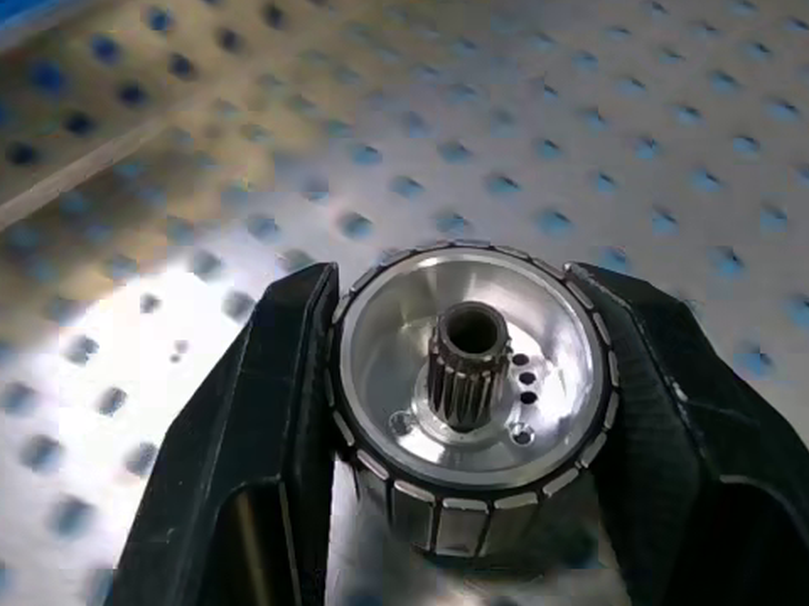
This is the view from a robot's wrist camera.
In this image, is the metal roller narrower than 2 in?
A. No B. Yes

B. Yes

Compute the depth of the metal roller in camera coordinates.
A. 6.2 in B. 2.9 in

B. 2.9 in

